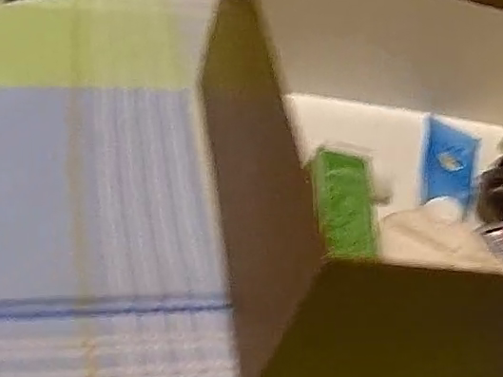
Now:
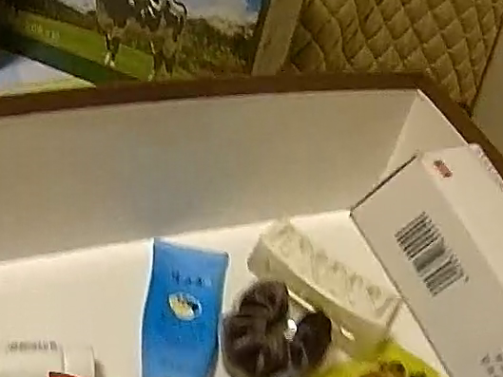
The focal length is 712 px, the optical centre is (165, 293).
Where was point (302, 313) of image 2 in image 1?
out of view
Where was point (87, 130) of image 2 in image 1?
[415, 7]
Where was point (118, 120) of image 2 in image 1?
[438, 6]
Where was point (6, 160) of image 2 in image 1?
[353, 11]
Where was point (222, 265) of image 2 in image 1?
[476, 145]
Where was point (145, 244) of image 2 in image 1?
[421, 116]
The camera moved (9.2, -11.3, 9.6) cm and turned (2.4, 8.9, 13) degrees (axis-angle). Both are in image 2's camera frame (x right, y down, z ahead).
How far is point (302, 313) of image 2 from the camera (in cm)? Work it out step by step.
In image 1: out of view, so can't triangulate
Depth ≈ 37.4 cm
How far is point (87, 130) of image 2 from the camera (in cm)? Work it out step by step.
In image 1: (415, 7)
Lens distortion: too large to triangulate
Depth ≈ 34.6 cm
